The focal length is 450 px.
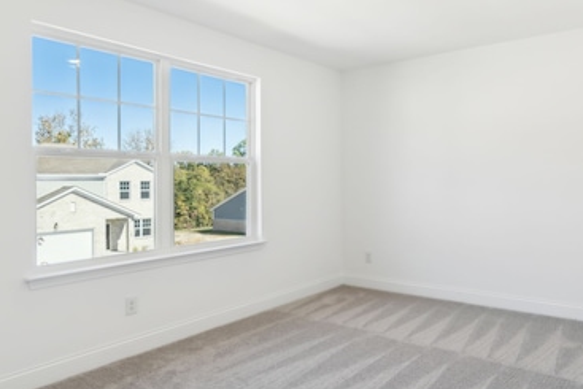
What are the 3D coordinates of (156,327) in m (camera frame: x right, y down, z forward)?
(-0.95, 0.97, 3.44)

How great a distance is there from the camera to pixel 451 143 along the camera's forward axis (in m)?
4.23

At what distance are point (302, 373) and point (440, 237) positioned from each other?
218 cm

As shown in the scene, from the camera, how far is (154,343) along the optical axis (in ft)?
11.2

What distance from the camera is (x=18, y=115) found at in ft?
9.19

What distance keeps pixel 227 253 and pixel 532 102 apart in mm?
2986

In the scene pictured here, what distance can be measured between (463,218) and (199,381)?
2752 mm

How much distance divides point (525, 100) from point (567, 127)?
441 mm

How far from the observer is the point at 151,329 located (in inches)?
134

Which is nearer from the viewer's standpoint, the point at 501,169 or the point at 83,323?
the point at 83,323

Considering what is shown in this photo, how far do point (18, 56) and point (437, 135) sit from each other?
11.2ft

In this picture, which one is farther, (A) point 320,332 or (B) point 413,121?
(B) point 413,121

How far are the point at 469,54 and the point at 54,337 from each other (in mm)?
3994

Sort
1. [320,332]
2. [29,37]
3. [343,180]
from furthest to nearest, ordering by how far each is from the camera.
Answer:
[343,180] > [320,332] > [29,37]

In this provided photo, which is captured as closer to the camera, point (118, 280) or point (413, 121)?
point (118, 280)

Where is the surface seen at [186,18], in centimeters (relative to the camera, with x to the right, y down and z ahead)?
(-78, -136, 354)

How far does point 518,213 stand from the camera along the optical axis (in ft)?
12.5

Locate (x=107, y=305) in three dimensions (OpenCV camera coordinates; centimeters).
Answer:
(-120, 74, 319)

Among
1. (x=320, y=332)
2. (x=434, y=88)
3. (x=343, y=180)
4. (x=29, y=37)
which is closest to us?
(x=29, y=37)

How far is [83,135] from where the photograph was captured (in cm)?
314

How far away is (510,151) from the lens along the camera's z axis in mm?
3838

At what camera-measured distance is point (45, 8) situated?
2891 millimetres

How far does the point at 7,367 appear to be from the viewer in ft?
9.07
